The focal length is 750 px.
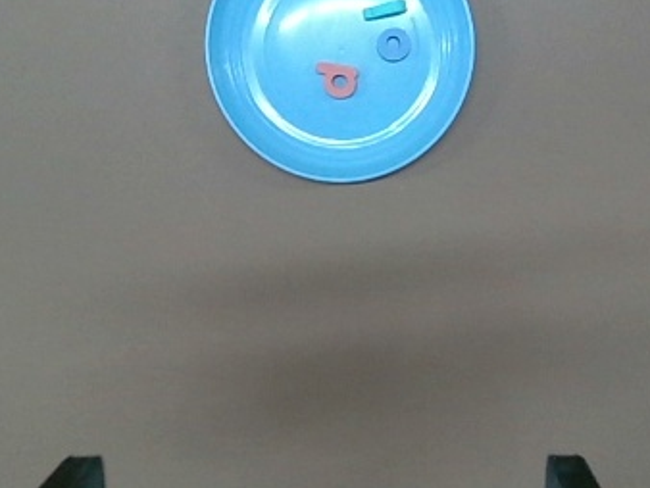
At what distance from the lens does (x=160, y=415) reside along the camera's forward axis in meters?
0.633

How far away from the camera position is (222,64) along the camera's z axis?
1.808 feet

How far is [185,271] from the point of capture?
0.606 meters

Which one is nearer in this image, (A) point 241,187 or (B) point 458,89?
(B) point 458,89

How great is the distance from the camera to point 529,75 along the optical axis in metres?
0.556

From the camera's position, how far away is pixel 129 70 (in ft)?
1.889

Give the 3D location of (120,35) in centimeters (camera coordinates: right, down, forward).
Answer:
(-15.6, -16.0, 57.1)

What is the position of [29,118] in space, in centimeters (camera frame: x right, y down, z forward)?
(-22.9, -9.9, 58.9)

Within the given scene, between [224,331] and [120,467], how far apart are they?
149mm

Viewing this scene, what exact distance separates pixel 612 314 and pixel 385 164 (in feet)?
0.726

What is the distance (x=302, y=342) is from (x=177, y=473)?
0.510 feet

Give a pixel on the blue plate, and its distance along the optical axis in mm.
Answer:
[275, 118], 567 mm

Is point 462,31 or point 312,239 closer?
point 462,31

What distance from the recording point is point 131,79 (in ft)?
1.895

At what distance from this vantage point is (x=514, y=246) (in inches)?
23.02

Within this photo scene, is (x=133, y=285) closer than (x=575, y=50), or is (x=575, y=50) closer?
(x=575, y=50)

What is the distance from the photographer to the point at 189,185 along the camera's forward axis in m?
0.592

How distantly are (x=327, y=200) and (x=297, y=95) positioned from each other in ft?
0.281
